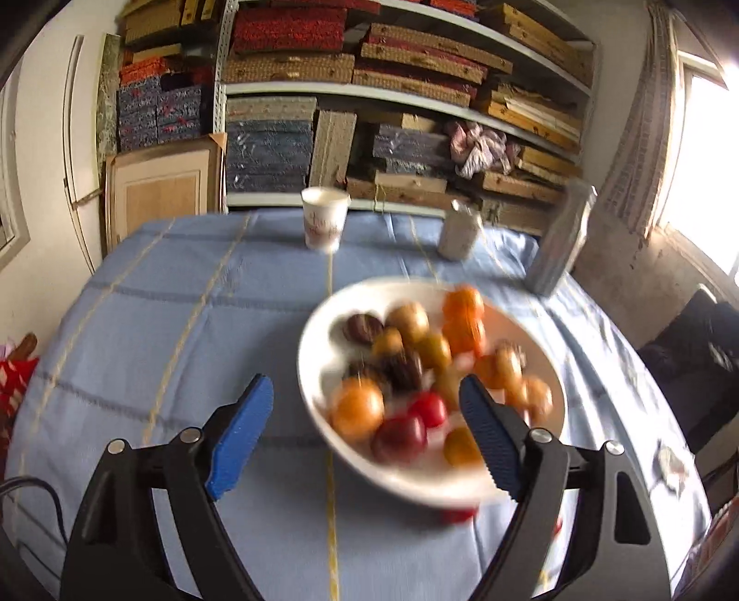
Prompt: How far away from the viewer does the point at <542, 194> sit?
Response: 119.2cm

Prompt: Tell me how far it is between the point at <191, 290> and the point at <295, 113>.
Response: 104.0cm

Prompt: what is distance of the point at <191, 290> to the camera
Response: 31.7cm

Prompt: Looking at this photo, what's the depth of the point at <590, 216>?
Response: 119.7cm

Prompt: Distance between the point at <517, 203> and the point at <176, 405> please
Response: 155.4cm

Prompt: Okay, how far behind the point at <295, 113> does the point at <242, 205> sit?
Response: 21.3cm

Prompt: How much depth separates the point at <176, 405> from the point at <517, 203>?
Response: 105.9cm

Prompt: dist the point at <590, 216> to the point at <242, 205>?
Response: 187.7cm

